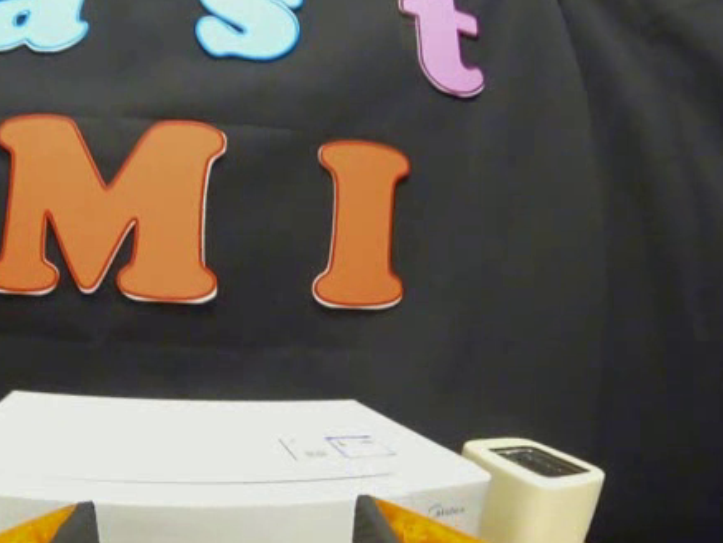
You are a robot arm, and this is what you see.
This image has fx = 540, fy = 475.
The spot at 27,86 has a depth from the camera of 680 millimeters.
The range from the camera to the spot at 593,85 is 1156 millimeters.
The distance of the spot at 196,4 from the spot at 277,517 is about 906 millimeters.
